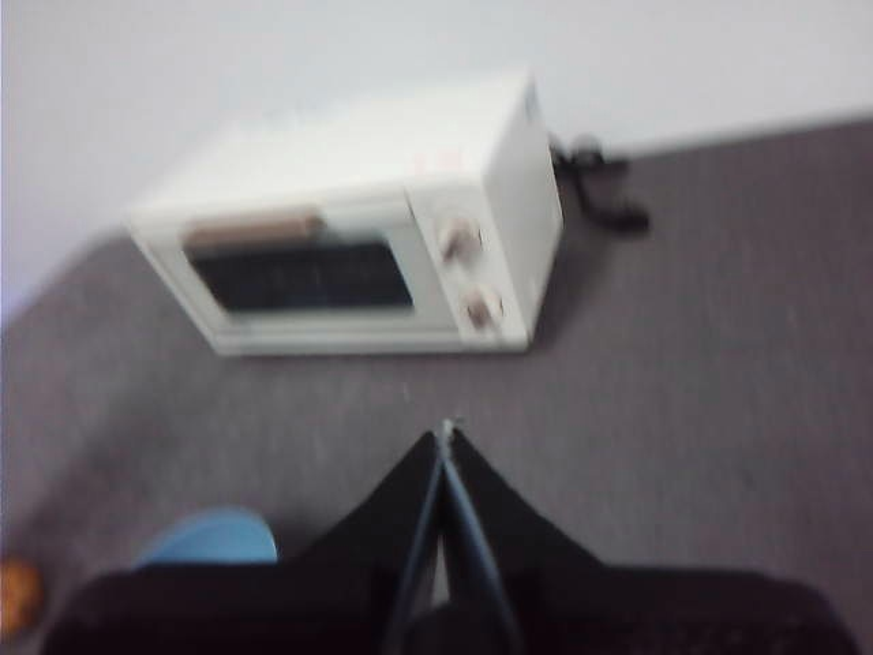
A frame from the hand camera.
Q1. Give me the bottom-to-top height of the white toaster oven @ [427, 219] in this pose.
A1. It's 0.200 m tall.

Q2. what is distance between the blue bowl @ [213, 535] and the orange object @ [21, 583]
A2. My estimate is 0.174 m.

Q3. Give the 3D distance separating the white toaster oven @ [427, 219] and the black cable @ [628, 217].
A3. About 0.292 m, straight-line.

